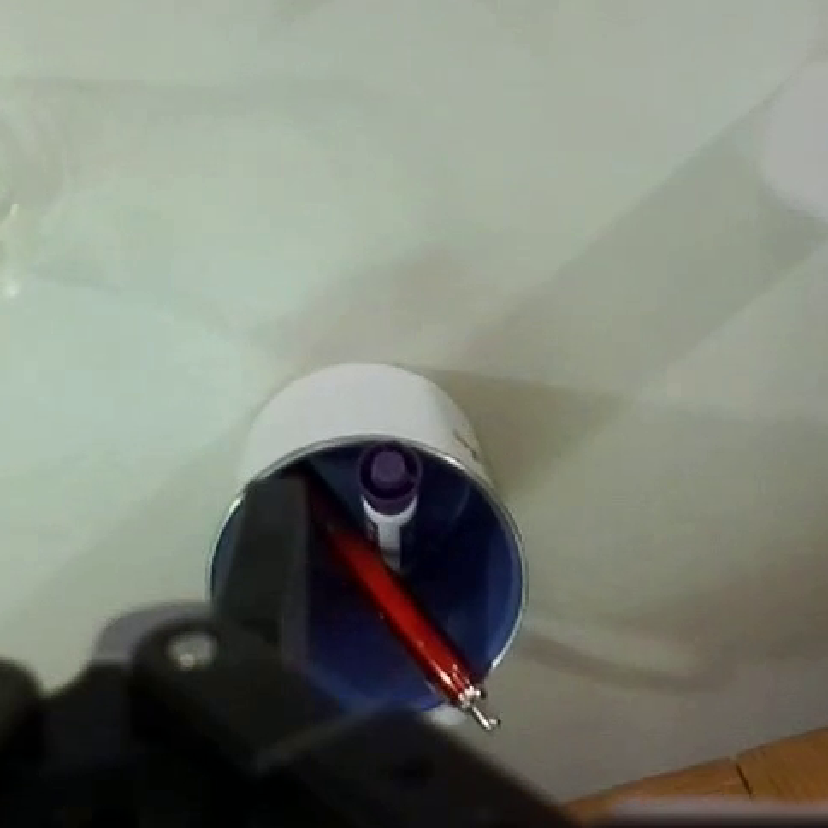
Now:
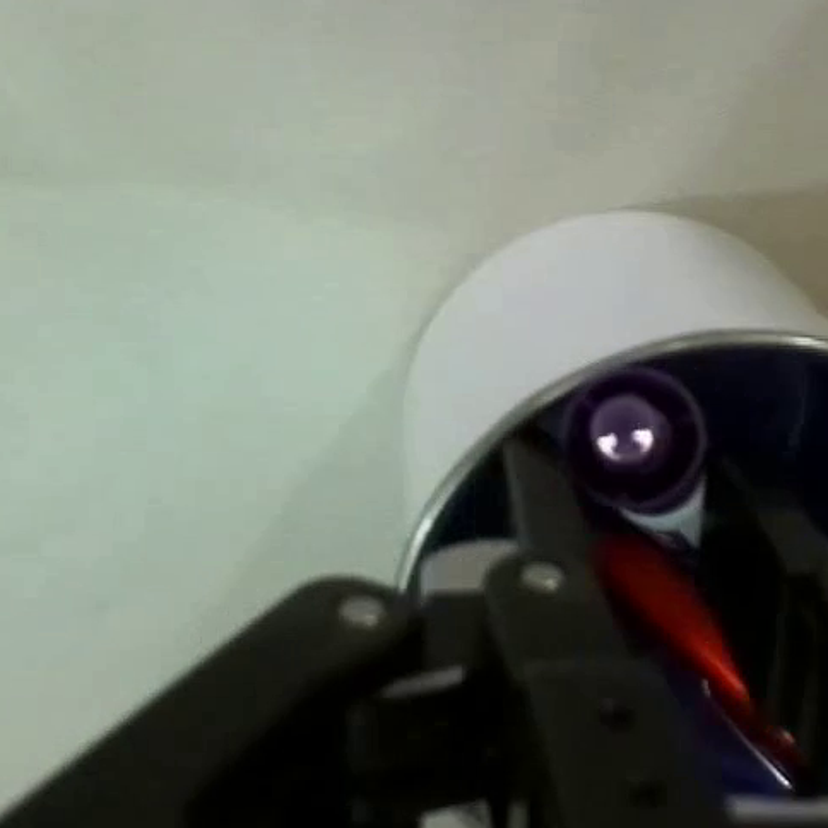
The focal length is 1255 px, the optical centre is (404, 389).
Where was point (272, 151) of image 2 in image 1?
[226, 299]
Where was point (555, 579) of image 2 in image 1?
on the gripper
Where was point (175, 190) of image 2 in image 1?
[168, 308]
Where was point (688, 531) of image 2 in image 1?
[390, 539]
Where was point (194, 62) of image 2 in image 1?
[196, 244]
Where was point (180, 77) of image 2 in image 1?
[186, 251]
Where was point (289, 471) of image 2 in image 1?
[192, 476]
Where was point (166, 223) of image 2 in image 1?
[159, 324]
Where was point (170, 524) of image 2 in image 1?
[115, 492]
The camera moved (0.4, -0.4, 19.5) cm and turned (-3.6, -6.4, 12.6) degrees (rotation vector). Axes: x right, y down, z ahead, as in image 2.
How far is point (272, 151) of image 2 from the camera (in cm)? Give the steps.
In image 1: (226, 299)
Lens distortion: small
Corrected for the turn = (226, 299) rotated by (3.6, 6.4, -12.6) degrees = (342, 247)
Parallax in y = 247 - 151 = 96 px
Pixels from centre = 247 - 389 = -142 px
Depth = (focal length * move down - pixels from centre * move ahead) / parallax = (1255 * (-0.4) - (-142) * 19.5) / 96 = (-502 - (-2769)) / 96 = 2267 / 96 = 23.6 cm
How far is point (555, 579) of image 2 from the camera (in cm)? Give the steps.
In image 1: it moves with the camera, so can't triangulate
Estimated depth ~ 12.7 cm
